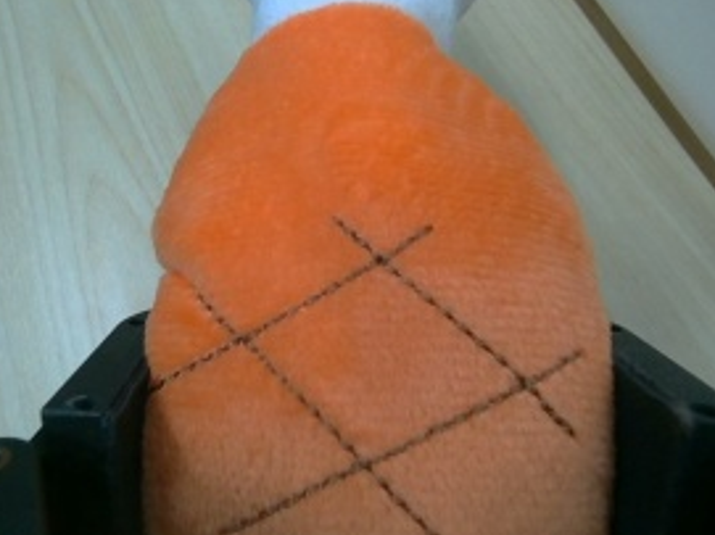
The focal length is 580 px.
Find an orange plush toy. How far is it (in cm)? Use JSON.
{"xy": [381, 412], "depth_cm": 6.8}
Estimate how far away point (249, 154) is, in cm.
7.8
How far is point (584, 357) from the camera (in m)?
0.073
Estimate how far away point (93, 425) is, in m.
0.067
